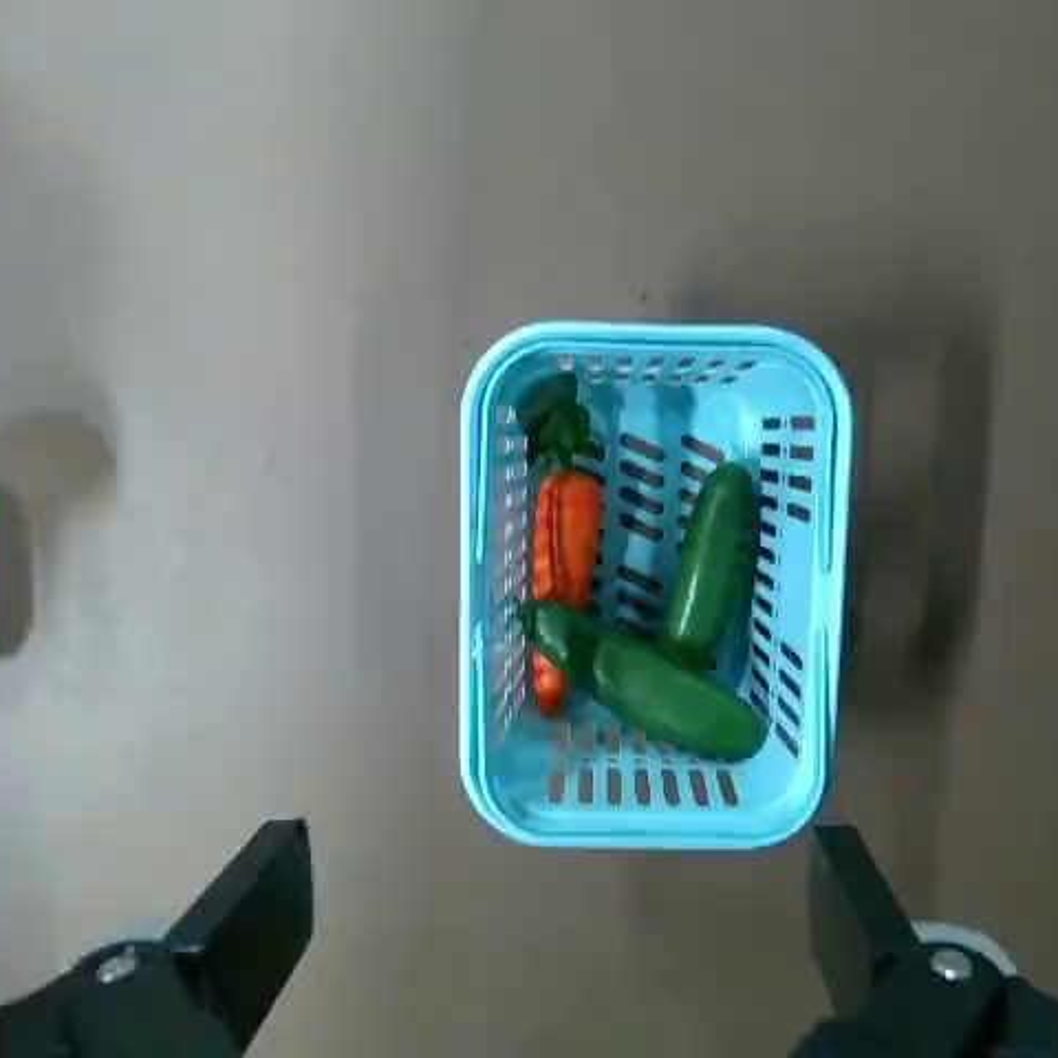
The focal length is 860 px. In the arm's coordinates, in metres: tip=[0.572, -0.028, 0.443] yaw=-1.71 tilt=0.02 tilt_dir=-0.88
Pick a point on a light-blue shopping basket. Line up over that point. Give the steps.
Light-blue shopping basket: pixel (488, 596)
Spot straight below the gripper: (594, 553)
Gap right in the picture ≈ -0.054 m
Gap up in the picture ≈ -0.008 m
Picture right, in the arm's axes = (cos(yaw), sin(yaw)) = (cos(-1.71), sin(-1.71)) = (-0.139, -0.990)
Picture up, in the arm's axes = (-sin(yaw), cos(yaw)) = (0.990, -0.139)
Move = gap right * picture right + gap up * picture up = -0.054 * (-0.139, -0.990) + (-0.008) * (0.990, -0.139) = (0.000, 0.055) m
New position = tip + move = (0.572, -0.028) + (0.000, 0.055) = (0.572, 0.027) m
Distance to move = sqrt(0.000^2 + 0.055^2) = 0.055 m
Already lined up (within 0.02 m)? 0.055 >= 0.02, so no
